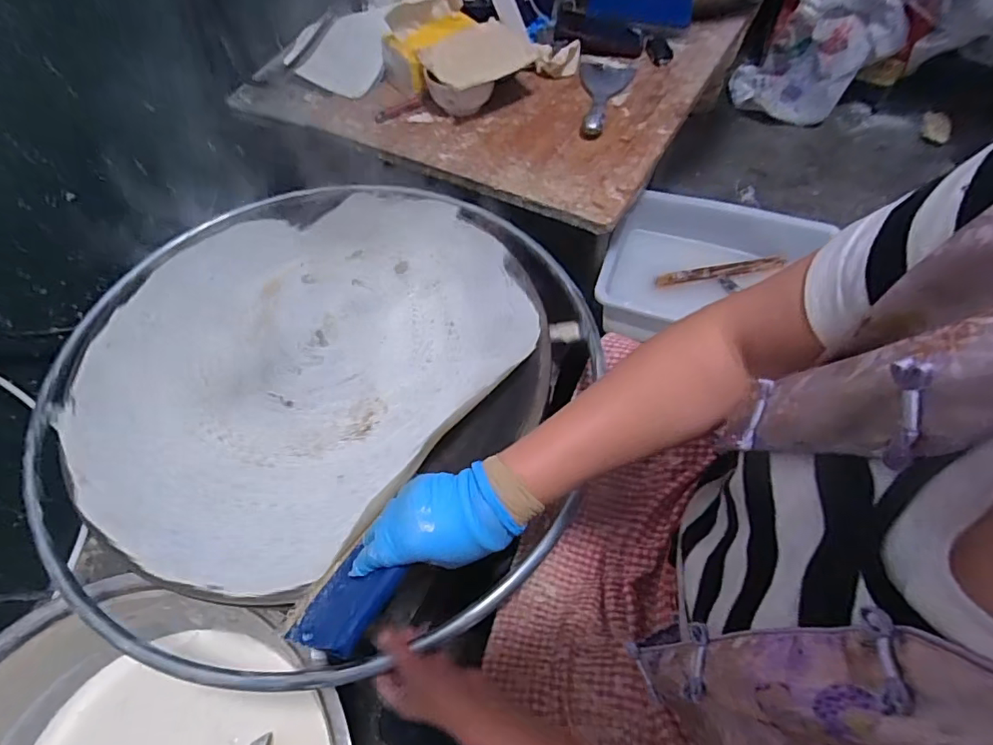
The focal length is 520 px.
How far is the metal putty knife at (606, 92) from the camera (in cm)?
87.0
